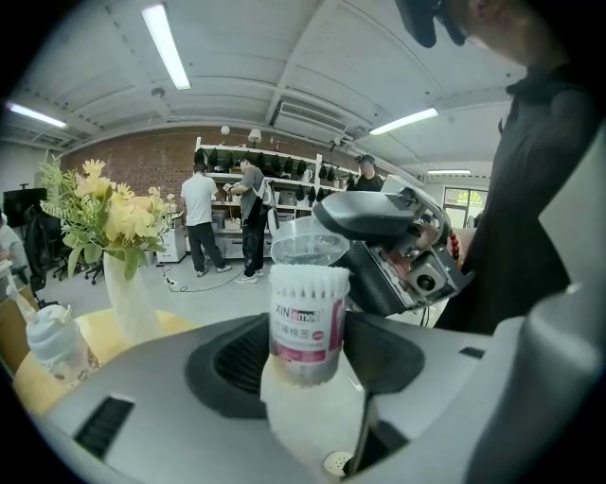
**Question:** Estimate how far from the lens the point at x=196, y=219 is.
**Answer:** about 1.51 meters

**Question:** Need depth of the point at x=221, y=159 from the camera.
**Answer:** about 1.82 meters

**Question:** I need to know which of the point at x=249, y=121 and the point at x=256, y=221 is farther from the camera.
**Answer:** the point at x=249, y=121

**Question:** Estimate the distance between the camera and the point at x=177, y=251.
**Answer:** about 1.91 meters

